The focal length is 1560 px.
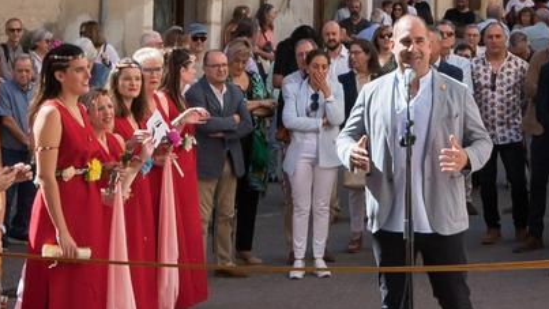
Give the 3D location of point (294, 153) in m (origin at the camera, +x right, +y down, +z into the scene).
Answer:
(0.16, -0.01, 12.46)

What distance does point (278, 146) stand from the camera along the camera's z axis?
16.0m

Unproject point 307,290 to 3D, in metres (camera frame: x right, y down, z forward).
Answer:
(0.25, 1.03, 11.85)

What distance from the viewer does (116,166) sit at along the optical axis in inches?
349

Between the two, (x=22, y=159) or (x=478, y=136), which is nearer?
(x=478, y=136)

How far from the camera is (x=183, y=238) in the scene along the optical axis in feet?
35.5

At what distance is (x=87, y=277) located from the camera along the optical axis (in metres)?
8.48

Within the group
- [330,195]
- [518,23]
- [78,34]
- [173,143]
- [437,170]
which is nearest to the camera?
[437,170]

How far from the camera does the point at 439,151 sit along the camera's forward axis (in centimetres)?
789

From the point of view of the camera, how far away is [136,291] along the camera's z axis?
9634mm

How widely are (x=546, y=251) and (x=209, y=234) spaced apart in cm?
328

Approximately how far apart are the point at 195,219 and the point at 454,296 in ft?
11.2

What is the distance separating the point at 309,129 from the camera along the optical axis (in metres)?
12.4

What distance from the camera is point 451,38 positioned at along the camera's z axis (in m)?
14.4

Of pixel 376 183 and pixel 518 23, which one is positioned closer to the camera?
pixel 376 183

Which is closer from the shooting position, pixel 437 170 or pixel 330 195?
pixel 437 170

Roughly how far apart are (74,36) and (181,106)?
445 inches

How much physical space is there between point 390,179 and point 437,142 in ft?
1.01

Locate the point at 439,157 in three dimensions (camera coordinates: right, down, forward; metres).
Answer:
(0.83, 0.01, 7.80)

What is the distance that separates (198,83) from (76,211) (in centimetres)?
377

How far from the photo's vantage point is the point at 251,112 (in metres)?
12.8

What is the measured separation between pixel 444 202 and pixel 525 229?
6.31 m

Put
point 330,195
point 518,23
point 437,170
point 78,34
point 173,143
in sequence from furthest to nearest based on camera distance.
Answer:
point 518,23 → point 78,34 → point 330,195 → point 173,143 → point 437,170
